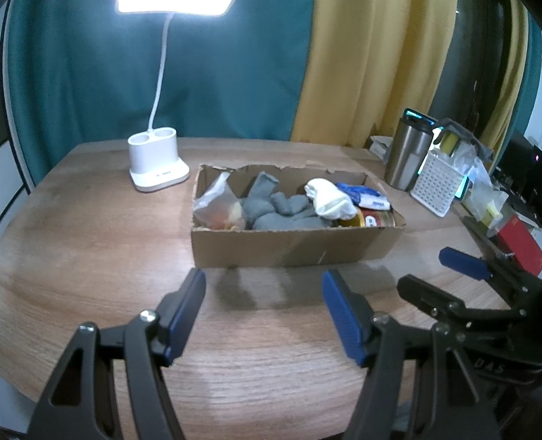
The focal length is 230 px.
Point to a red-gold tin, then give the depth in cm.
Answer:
(374, 220), 26.3 cm

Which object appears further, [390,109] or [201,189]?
[390,109]

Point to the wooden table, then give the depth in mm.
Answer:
(80,254), 213 mm

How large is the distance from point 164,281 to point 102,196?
214 millimetres

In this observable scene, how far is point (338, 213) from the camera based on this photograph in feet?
0.810

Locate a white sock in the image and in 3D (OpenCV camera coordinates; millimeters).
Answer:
[331,200], at (69, -23, 251)

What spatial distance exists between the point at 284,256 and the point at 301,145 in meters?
0.401

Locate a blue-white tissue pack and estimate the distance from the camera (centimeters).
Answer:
(368, 196), 27.0 centimeters

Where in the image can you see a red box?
[519,246]

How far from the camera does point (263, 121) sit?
519 mm

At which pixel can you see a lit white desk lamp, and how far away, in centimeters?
(158,163), 35.1 centimeters

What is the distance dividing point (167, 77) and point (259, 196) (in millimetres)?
372

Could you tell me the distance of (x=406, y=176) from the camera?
43.1cm

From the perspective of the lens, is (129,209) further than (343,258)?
Yes

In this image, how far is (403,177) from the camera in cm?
43.5

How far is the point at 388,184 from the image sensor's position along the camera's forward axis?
46.8 centimetres

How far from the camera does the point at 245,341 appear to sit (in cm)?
18.9

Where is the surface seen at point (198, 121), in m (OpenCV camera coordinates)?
(-0.175, -0.238, 0.484)

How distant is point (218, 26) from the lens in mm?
322

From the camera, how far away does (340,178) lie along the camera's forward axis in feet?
1.075

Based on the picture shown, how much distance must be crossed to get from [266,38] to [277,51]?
4.2 centimetres

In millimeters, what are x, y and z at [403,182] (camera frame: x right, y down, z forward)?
(302, -84, 441)

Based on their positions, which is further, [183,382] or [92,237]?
[92,237]
